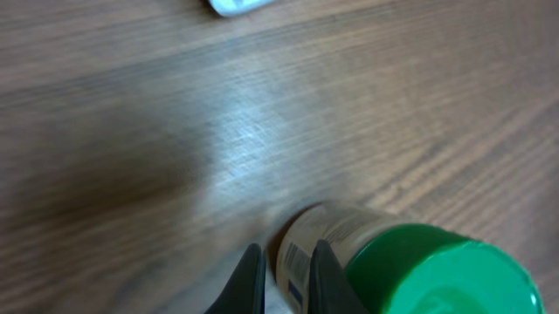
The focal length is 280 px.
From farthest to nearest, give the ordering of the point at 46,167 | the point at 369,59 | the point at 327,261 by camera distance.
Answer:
the point at 369,59 → the point at 46,167 → the point at 327,261

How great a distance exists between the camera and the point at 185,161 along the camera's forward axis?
0.455 ft

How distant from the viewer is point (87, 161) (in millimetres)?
127

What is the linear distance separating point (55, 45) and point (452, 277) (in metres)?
0.177

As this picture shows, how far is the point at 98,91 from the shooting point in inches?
5.05

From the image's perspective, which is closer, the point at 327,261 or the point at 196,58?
the point at 327,261

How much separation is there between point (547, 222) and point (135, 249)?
0.280 metres

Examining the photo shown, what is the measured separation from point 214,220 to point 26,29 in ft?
0.386

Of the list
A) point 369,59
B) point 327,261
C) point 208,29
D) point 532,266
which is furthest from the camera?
point 532,266

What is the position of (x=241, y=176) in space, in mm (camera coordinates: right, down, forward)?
(-20, 10, 146)

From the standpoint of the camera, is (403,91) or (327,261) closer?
(327,261)

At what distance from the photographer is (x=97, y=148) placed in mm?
128

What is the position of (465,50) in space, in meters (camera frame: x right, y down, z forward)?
(0.126, -0.073, 0.191)

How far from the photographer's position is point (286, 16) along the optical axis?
155 mm

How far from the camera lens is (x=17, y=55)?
0.394 ft

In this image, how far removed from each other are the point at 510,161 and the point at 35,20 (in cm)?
28.9

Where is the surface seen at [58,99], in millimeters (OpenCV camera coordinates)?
(-98, -26, 124)

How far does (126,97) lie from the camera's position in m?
0.132

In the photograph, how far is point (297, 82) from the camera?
0.511 ft

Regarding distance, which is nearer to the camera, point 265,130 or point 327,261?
point 327,261

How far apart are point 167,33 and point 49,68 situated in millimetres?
53

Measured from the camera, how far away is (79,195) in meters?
0.125

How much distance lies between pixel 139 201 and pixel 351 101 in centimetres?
12.4
